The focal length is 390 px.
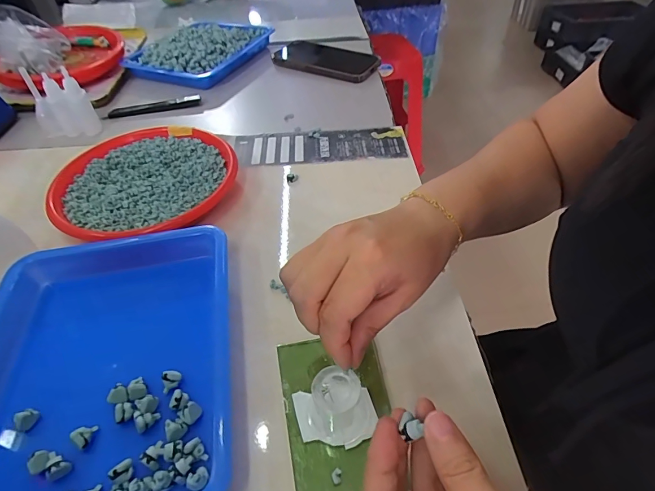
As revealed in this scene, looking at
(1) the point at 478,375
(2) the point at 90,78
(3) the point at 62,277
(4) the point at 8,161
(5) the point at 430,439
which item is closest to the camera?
(5) the point at 430,439

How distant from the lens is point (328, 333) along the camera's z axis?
207 millimetres

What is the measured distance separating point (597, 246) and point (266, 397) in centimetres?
20.8

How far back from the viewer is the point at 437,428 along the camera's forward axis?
171 millimetres

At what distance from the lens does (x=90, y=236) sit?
337 mm

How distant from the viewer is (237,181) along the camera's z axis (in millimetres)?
414

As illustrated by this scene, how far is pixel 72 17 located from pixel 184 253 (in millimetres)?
712

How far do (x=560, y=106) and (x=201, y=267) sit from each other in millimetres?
334

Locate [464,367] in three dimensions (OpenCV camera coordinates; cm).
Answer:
(9.3, 8.2, 26.7)

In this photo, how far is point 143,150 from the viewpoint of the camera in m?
0.435

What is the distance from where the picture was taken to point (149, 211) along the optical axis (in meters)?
0.369

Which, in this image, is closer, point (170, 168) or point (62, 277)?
point (62, 277)

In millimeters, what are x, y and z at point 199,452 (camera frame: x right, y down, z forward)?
(-74, 120, 228)

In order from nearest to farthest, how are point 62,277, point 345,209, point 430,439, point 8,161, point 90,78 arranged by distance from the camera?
point 430,439, point 62,277, point 345,209, point 8,161, point 90,78

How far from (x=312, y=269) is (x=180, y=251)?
0.576ft

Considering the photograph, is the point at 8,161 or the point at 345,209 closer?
the point at 345,209

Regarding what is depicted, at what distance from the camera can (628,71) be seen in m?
0.225

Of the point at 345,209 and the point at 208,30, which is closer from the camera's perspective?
the point at 345,209

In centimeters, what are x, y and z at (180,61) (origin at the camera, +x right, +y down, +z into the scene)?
(-21.3, -26.7, 57.2)

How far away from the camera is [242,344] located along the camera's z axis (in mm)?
285

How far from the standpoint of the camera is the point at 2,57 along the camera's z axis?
52.4 cm

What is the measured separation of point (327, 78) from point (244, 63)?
0.483ft

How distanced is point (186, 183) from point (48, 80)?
22.3 cm
